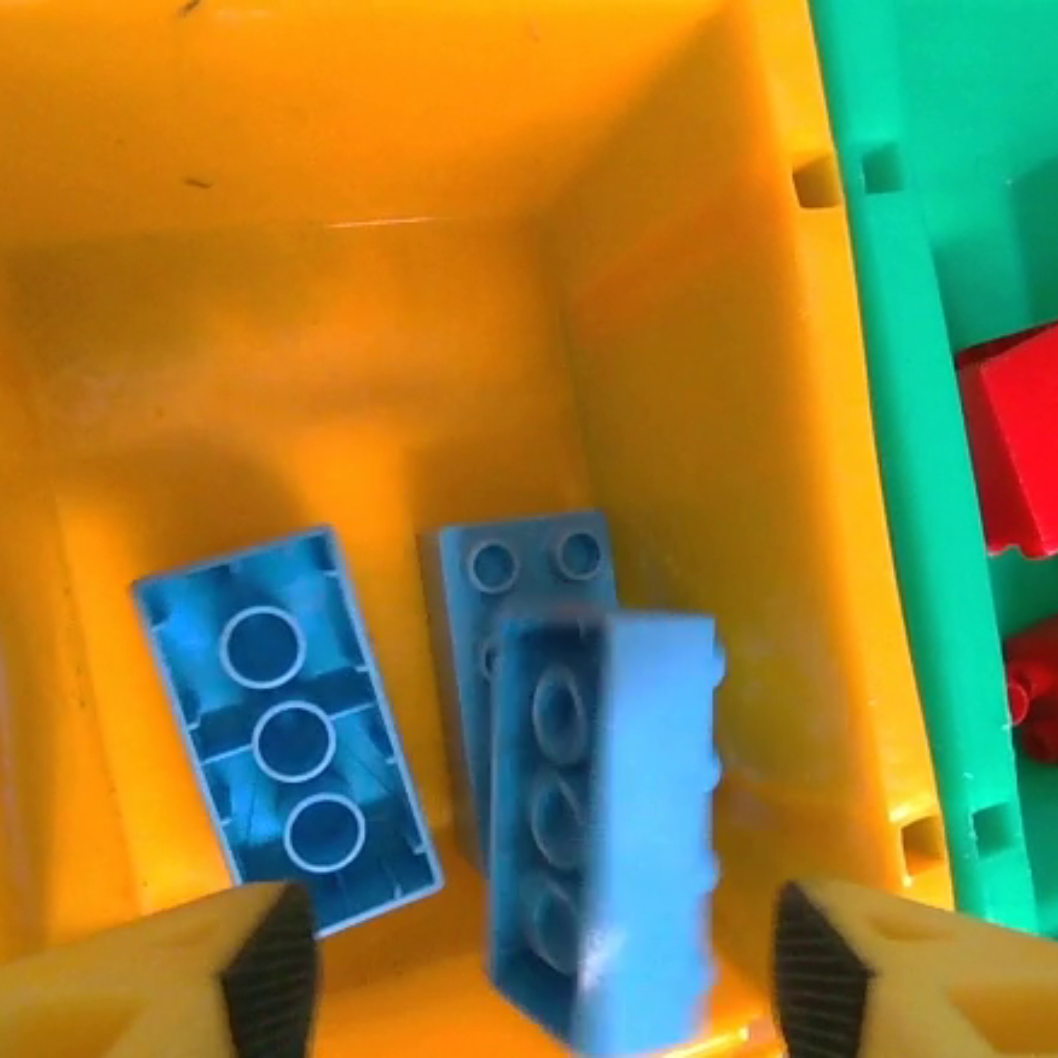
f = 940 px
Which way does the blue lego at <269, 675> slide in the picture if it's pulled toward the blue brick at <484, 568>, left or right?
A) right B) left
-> A
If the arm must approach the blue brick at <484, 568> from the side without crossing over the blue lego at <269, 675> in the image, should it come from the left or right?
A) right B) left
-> A
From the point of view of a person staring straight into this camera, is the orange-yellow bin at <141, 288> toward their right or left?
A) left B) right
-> B
